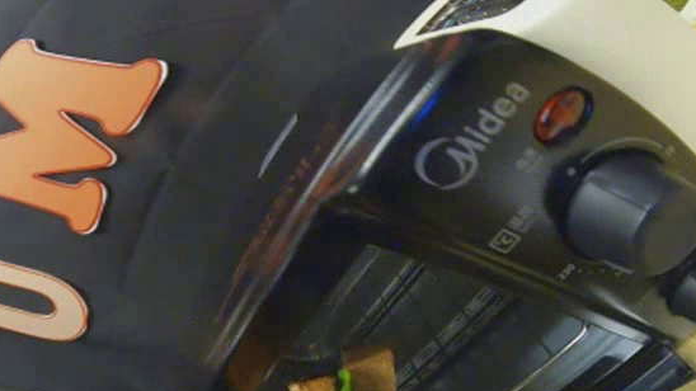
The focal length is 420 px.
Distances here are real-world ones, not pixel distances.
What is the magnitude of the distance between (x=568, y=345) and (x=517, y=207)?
130 mm

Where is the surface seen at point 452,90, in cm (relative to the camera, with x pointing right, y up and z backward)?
(2.0, 2.5, -8.0)

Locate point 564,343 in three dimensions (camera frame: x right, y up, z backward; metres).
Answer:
(0.108, -0.078, -0.173)

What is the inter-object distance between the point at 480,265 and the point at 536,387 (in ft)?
0.440

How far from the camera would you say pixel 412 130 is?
8.3cm

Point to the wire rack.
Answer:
(494, 351)

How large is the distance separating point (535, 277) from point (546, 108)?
5.2cm

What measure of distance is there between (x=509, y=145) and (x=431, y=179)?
0.064 feet

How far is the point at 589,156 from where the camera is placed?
8.8cm

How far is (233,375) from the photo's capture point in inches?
4.76

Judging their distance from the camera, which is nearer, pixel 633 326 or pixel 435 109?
pixel 435 109

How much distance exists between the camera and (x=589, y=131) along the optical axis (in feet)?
0.280

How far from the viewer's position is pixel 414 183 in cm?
8.7

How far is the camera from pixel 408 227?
0.092 metres

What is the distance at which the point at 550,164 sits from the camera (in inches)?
3.46

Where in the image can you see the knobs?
[633,211]

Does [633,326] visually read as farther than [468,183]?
Yes

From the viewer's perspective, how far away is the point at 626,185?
0.083 m

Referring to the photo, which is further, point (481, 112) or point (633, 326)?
point (633, 326)

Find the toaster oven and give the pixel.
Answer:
(544, 236)
